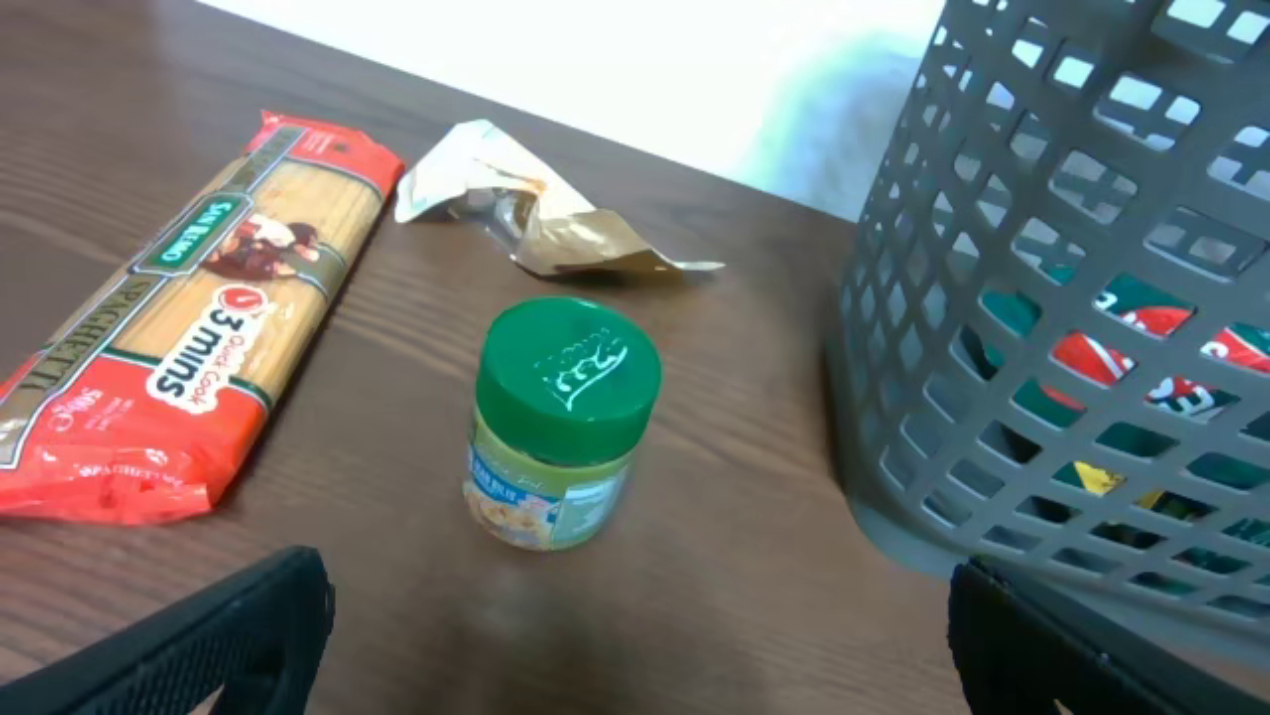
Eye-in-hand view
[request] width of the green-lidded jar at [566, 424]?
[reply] 6 cm.
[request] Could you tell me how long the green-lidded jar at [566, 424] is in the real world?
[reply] 10 cm.
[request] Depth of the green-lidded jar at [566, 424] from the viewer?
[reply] 21 cm.
